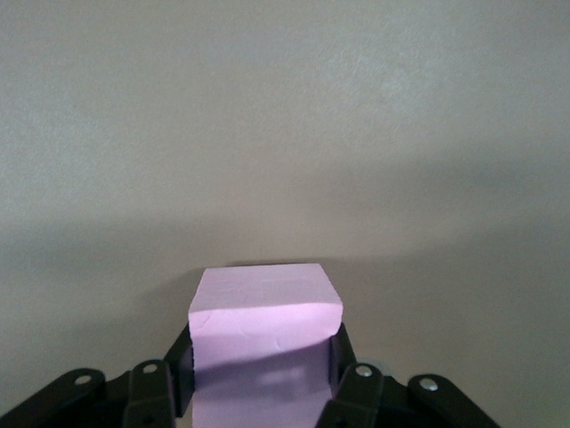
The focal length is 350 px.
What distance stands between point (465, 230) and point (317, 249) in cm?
9.3

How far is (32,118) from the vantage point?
0.180 metres

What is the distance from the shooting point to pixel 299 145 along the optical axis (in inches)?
7.67

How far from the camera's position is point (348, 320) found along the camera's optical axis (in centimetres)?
21.6

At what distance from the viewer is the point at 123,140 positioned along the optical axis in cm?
18.6

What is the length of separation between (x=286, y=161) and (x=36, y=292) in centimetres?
16.1

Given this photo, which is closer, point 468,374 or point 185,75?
point 185,75

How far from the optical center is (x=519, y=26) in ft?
0.636

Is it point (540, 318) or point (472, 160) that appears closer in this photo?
point (472, 160)

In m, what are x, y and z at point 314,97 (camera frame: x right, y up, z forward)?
(0.015, 0.066, 0.191)

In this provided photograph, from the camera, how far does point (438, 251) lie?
21.4 centimetres

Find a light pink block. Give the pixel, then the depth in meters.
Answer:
[264, 308], 0.134 meters

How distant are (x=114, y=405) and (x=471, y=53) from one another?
0.235 meters

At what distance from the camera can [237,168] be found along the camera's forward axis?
0.194 m

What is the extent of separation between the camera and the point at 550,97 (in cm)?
20.3

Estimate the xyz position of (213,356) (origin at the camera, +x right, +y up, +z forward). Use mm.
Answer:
(-29, -54, 135)

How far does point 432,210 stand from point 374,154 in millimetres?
50
